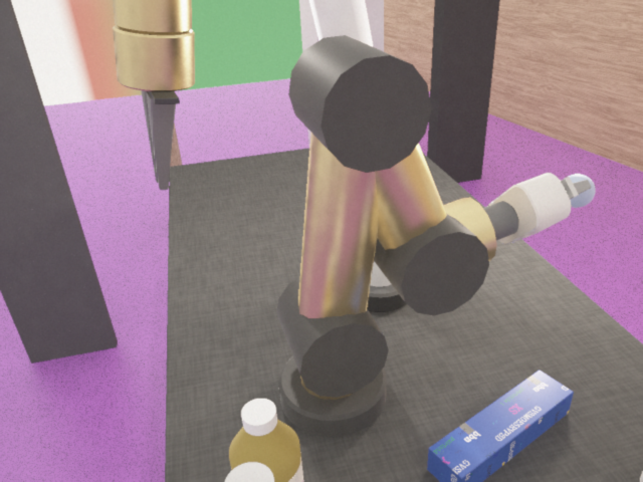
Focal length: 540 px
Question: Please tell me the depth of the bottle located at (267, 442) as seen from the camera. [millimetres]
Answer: 468

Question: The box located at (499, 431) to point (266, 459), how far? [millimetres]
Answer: 268

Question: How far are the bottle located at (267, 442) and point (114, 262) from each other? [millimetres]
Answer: 1945

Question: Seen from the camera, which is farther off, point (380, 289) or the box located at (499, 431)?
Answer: point (380, 289)

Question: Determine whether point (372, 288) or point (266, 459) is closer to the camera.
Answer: point (266, 459)

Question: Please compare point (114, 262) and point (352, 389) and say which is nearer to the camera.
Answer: point (352, 389)

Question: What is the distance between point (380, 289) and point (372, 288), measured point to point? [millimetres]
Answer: 12

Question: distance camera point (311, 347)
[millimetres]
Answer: 566

